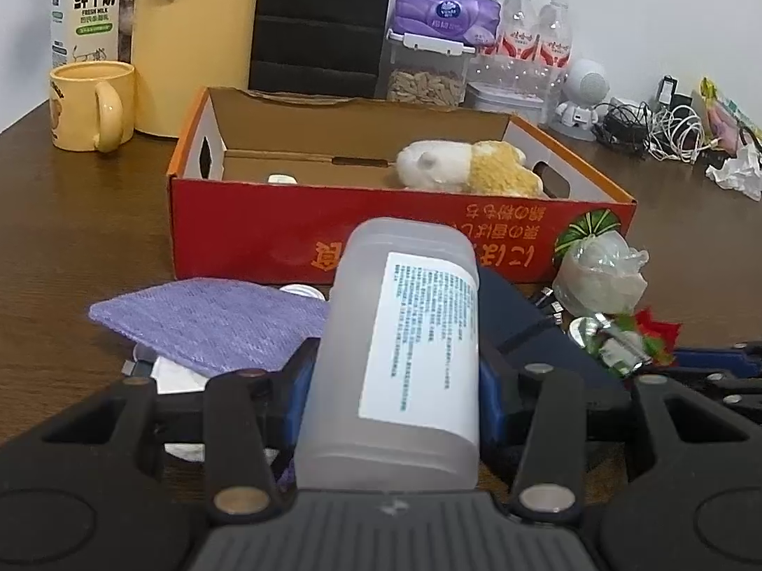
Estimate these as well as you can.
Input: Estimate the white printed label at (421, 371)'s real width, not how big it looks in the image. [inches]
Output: 1.0in
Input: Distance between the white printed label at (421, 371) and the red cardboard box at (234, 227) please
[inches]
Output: 8.2in
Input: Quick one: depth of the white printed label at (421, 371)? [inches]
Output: 4.4in
